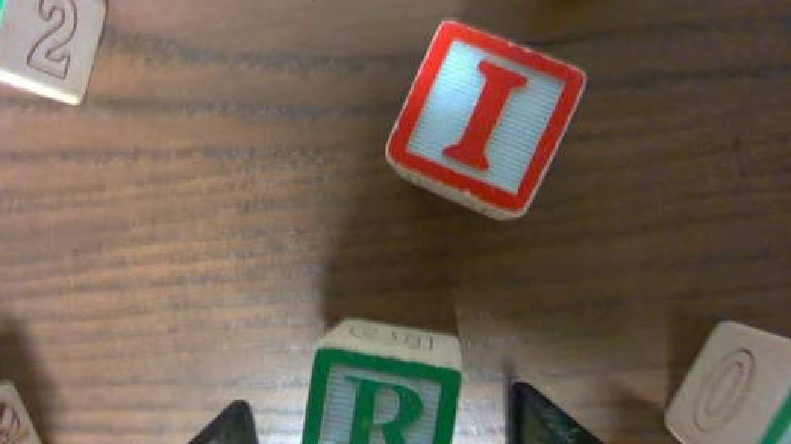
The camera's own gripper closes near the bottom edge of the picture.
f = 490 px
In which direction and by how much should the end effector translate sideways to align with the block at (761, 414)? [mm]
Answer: Right: 73 millimeters
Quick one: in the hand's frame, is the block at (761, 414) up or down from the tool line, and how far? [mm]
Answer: Up: 7 millimeters
